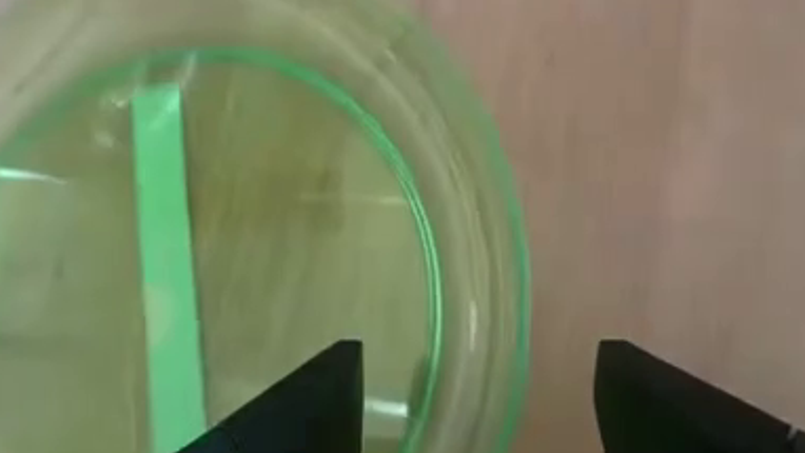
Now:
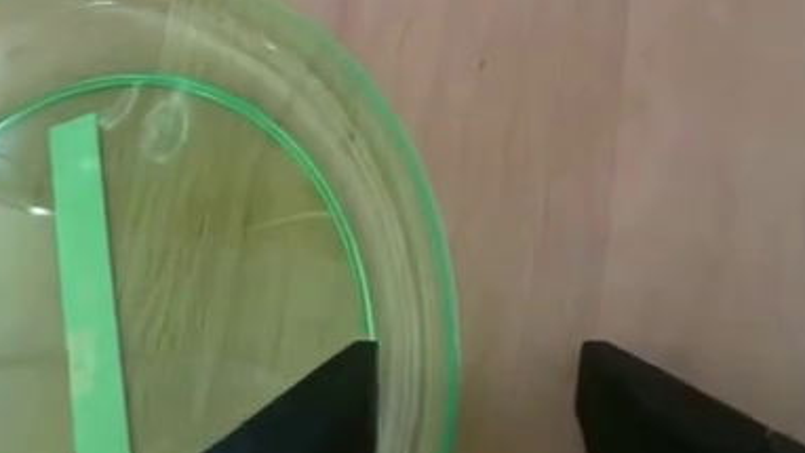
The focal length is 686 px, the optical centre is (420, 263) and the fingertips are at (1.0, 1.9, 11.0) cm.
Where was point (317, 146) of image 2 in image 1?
[394, 123]
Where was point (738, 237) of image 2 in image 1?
[773, 232]
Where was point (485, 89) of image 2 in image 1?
[554, 79]
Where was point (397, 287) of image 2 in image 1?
[469, 263]
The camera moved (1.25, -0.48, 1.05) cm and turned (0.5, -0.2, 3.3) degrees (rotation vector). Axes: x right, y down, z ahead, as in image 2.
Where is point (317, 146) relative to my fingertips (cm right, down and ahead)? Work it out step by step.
In image 1: (394, 123)
Lens distortion: small
Without the rotation = (394, 123) rotated by (-0.5, 0.2, -3.3) degrees = (389, 131)
Parallax in x = 389 - 317 = 72 px
Pixels from centre = 389 - 420 = -31 px
Depth = (focal length * move right - pixels from centre * move ahead) / parallax = (686 * 1.25 - (-31) * 1.05) / 72 = (857.5 - (-32.55)) / 72 = 890.05 / 72 = 12.4 cm
Right of the camera = (x - centre x) * depth / focal length = (317 - 420) * 12.4 / 686 = -1.9 cm
Down from the camera = (y - centre y) * depth / focal length = (146 - 263) * 12.4 / 686 = -2.1 cm
Offset = (right, down, depth) - fingertips = (-1.9, -2.1, 12.4) - (1.0, 1.9, 11.0) = (-2.9, -4.0, 1.4) cm
If I closed now, would that point be between the fingertips? no
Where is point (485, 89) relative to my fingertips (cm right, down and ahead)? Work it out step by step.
In image 1: (554, 79)
Lens distortion: small
Without the rotation = (554, 79) rotated by (-0.5, 0.2, -3.3) degrees = (546, 78)
Parallax in x = 546 - 485 = 61 px
Pixels from centre = 546 - 420 = 126 px
Depth = (focal length * move right - pixels from centre * move ahead) / parallax = (686 * 1.25 - 126 * 1.05) / 61 = (857.5 - 132.3) / 61 = 725.2 / 61 = 11.9 cm
Right of the camera = (x - centre x) * depth / focal length = (485 - 420) * 11.9 / 686 = 1.1 cm
Down from the camera = (y - centre y) * depth / focal length = (89 - 263) * 11.9 / 686 = -3.0 cm
Offset = (right, down, depth) - fingertips = (1.1, -3.0, 11.9) - (1.0, 1.9, 11.0) = (0.1, -4.9, 0.9) cm
If I closed now, would that point be between the fingertips? no
